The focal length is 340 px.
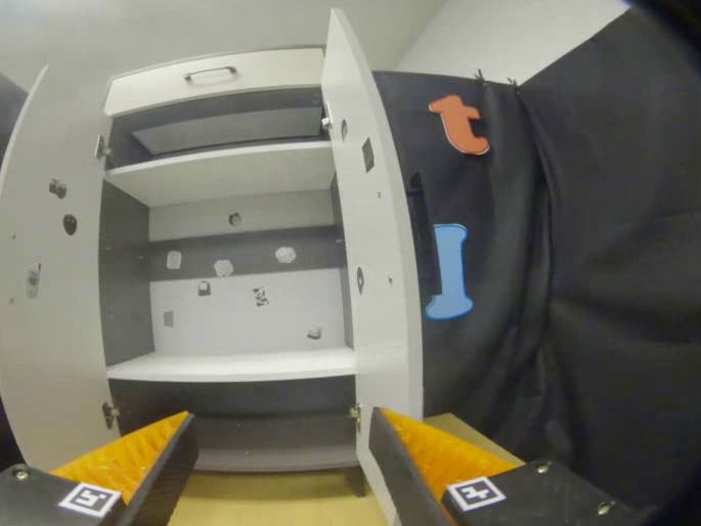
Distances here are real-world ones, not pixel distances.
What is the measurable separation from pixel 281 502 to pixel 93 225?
73.0cm

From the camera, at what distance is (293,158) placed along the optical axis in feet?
1.99

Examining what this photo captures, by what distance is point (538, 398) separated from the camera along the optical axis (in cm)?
96.5

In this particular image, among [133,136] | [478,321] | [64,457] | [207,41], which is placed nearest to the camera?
[64,457]

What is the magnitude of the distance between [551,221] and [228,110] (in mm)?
1033

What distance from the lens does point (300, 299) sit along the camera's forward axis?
2.689ft

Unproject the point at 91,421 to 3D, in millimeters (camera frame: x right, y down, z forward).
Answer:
(-409, 298, 351)

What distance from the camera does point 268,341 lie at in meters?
0.80

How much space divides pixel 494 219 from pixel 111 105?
3.611ft

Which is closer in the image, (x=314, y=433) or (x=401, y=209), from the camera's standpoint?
(x=401, y=209)

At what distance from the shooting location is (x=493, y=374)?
3.180ft

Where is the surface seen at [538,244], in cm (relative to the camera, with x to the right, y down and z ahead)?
(63.5, -7.8, 96.7)

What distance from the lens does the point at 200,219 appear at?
79.7 cm

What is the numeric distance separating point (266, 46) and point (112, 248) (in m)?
0.64

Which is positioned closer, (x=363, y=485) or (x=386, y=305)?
(x=386, y=305)

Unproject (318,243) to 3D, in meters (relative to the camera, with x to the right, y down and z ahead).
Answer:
(-0.080, -0.058, 0.836)

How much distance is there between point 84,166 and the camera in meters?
0.43

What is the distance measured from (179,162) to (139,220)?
0.28 meters

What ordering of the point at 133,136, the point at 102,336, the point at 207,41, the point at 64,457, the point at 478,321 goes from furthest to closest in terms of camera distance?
1. the point at 207,41
2. the point at 478,321
3. the point at 133,136
4. the point at 102,336
5. the point at 64,457

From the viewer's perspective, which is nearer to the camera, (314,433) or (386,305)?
(386,305)

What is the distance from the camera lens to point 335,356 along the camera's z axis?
634 millimetres

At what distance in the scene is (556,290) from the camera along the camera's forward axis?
0.94m

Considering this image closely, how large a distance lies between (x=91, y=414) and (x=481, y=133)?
134.7cm
